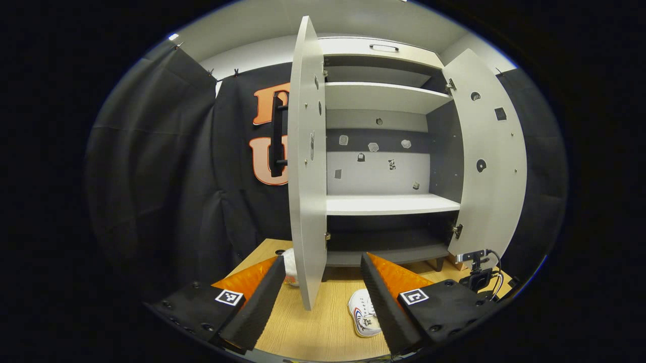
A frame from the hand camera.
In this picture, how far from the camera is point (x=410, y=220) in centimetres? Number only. 68.0
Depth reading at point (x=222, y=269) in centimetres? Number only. 83.8
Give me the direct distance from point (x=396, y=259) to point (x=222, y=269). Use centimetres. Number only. 113.1
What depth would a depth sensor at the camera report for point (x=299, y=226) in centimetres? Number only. 20.7
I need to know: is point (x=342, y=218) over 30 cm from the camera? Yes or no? Yes.
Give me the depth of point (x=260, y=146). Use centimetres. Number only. 96.8
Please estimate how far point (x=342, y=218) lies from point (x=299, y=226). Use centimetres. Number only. 53.7
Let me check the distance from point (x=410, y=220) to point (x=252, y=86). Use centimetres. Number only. 149.3
